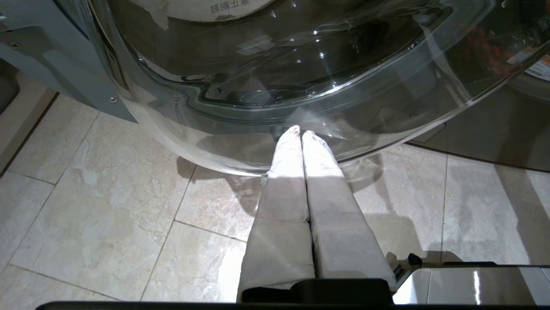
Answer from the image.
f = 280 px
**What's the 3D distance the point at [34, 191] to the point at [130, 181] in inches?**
9.8 in.

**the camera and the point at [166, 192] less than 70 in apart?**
Yep.

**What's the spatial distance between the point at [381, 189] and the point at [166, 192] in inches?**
22.0 in.

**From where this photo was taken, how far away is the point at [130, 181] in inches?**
29.0 in.

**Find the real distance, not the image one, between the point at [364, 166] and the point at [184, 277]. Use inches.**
20.8 in.

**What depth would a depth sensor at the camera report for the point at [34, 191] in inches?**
28.5 in.

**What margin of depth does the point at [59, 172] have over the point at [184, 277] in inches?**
4.0 in.

